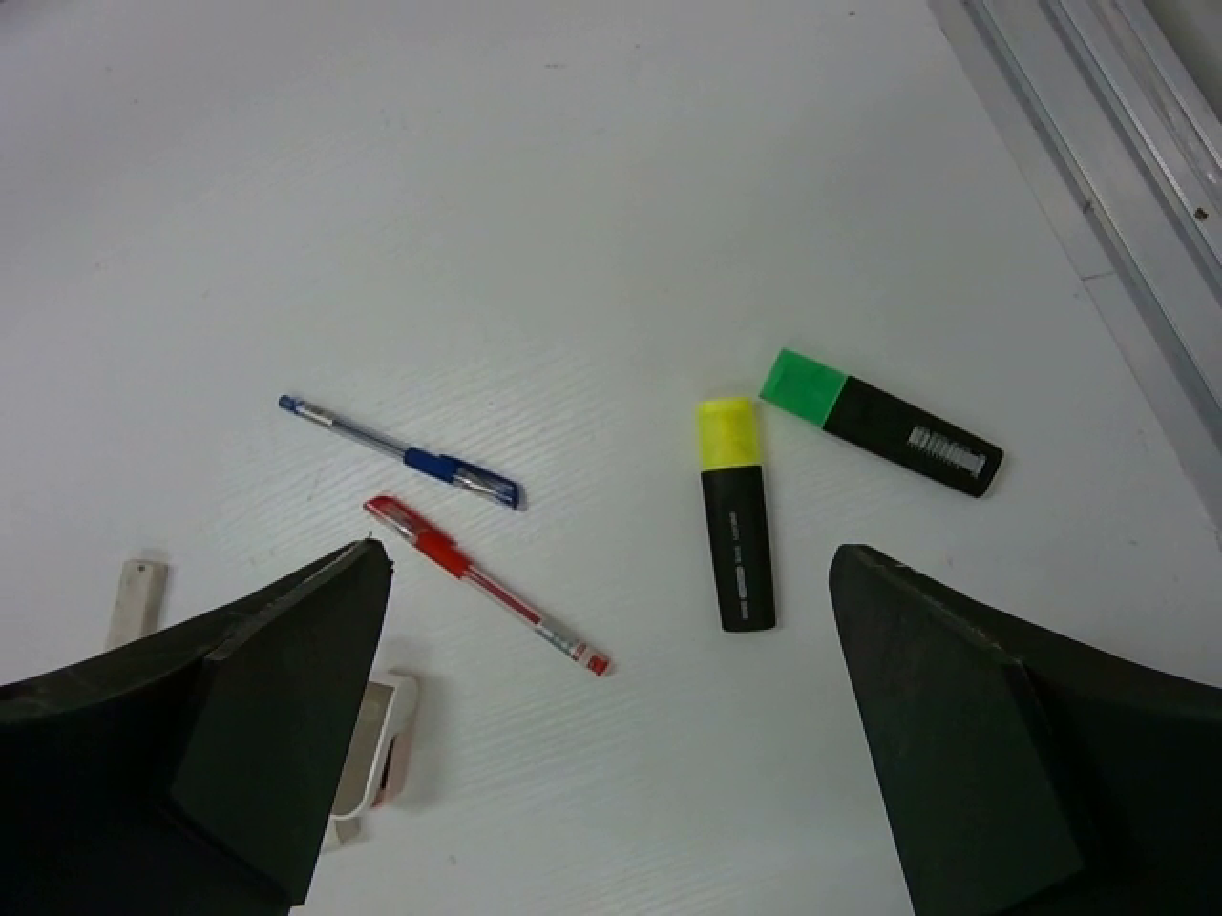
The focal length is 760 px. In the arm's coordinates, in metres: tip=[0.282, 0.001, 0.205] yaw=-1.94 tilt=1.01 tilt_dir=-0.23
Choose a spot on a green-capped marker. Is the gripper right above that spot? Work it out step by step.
Green-capped marker: at (816, 392)
Going straight down, the gripper lands at: (707, 557)
Error right in the picture ~ 0.050 m
Error up in the picture ~ 0.073 m
Picture right, in the arm's axes = (cos(yaw), sin(yaw)) = (cos(-1.94), sin(-1.94)) = (-0.361, -0.933)
Picture up, in the arm's axes = (-sin(yaw), cos(yaw)) = (0.933, -0.361)
Move = error right * picture right + error up * picture up = 0.050 * (-0.361, -0.933) + 0.073 * (0.933, -0.361) = (0.050, -0.073) m
New position = tip + move = (0.282, 0.001) + (0.050, -0.073) = (0.332, -0.072) m
Length of the move = sqrt(0.050**2 + (-0.073)**2) = 0.088 m
Lined up (within 0.02 m)? 0.088 >= 0.02, so no
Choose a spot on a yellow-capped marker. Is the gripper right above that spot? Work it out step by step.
Yellow-capped marker: at (732, 476)
Going straight down, the gripper lands at: (707, 557)
Error right in the picture ~ 0.013 m
Error up in the picture ~ 0.036 m
Picture right, in the arm's axes = (cos(yaw), sin(yaw)) = (cos(-1.94), sin(-1.94)) = (-0.361, -0.933)
Picture up, in the arm's axes = (-sin(yaw), cos(yaw)) = (0.933, -0.361)
Move = error right * picture right + error up * picture up = 0.013 * (-0.361, -0.933) + 0.036 * (0.933, -0.361) = (0.029, -0.025) m
New position = tip + move = (0.282, 0.001) + (0.029, -0.025) = (0.311, -0.024) m
Length of the move = sqrt(0.029**2 + (-0.025)**2) = 0.038 m
Lined up (within 0.02 m)? 0.038 >= 0.02, so no
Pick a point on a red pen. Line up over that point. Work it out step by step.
Red pen: at (388, 510)
Going straight down, the gripper lands at: (707, 557)
Error right in the picture ~ -0.161 m
Error up in the picture ~ 0.025 m
Picture right, in the arm's axes = (cos(yaw), sin(yaw)) = (cos(-1.94), sin(-1.94)) = (-0.361, -0.933)
Picture up, in the arm's axes = (-sin(yaw), cos(yaw)) = (0.933, -0.361)
Move = error right * picture right + error up * picture up = -0.161 * (-0.361, -0.933) + 0.025 * (0.933, -0.361) = (0.081, 0.141) m
New position = tip + move = (0.282, 0.001) + (0.081, 0.141) = (0.363, 0.142) m
Length of the move = sqrt(0.081**2 + 0.141**2) = 0.163 m
Lined up before the move (within 0.02 m)? 0.163 >= 0.02, so no
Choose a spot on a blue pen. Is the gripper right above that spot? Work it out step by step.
Blue pen: at (447, 468)
Going straight down, the gripper lands at: (707, 557)
Error right in the picture ~ -0.128 m
Error up in the picture ~ 0.045 m
Picture right, in the arm's axes = (cos(yaw), sin(yaw)) = (cos(-1.94), sin(-1.94)) = (-0.361, -0.933)
Picture up, in the arm's axes = (-sin(yaw), cos(yaw)) = (0.933, -0.361)
Move = error right * picture right + error up * picture up = -0.128 * (-0.361, -0.933) + 0.045 * (0.933, -0.361) = (0.088, 0.103) m
New position = tip + move = (0.282, 0.001) + (0.088, 0.103) = (0.370, 0.104) m
Length of the move = sqrt(0.088**2 + 0.103**2) = 0.135 m
Lined up (within 0.02 m)? 0.135 >= 0.02, so no
